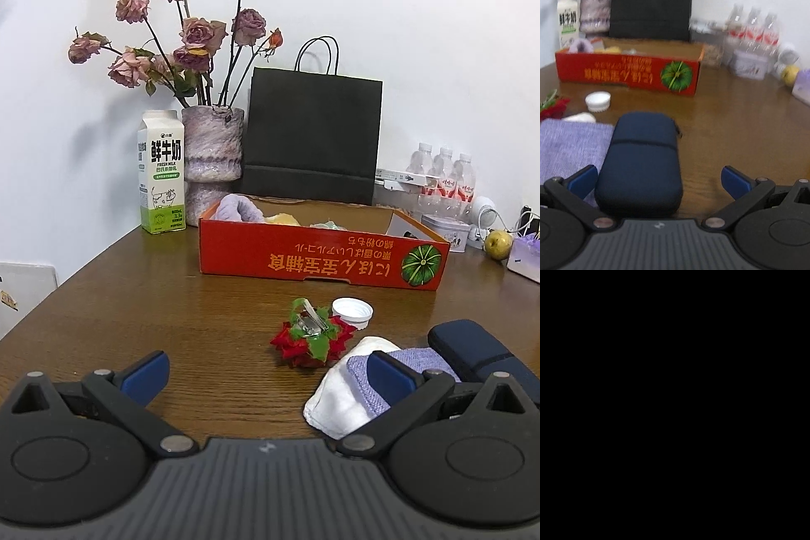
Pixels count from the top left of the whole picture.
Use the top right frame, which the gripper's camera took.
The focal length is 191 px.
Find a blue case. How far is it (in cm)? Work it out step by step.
Location: (641, 157)
Edge pixels: (603, 164), (679, 164)
Apparent span = 679 - 603 = 76 px
Physical span ≈ 6.7 cm
Distance from the camera = focal length × physical span / apparent span = 191 × 6.7 / 76 = 16.8 cm
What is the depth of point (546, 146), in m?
0.181
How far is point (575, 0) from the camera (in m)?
0.503
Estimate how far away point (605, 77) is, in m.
0.373
